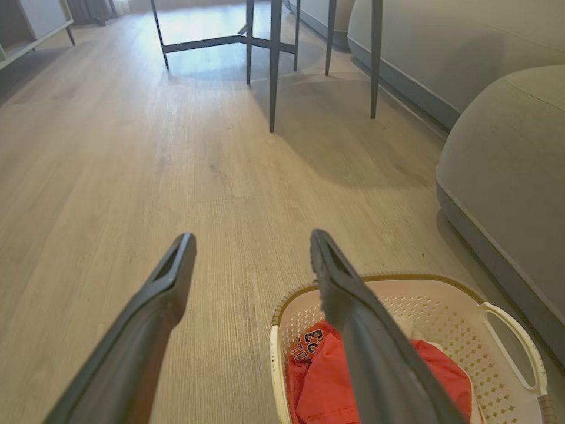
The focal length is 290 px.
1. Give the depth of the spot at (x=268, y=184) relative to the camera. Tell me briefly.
The estimated depth of the spot at (x=268, y=184) from the camera is 831 mm.
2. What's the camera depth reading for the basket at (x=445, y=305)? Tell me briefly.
The basket at (x=445, y=305) appears at a camera distance of 451 mm.
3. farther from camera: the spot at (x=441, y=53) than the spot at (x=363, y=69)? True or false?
False.
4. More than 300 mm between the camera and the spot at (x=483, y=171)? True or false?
True.
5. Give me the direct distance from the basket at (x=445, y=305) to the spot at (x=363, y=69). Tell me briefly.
A string stretched from the basket at (x=445, y=305) to the spot at (x=363, y=69) would measure 1307 mm.
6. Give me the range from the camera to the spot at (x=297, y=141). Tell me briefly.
In this image, the depth of the spot at (x=297, y=141) is roughly 989 mm.
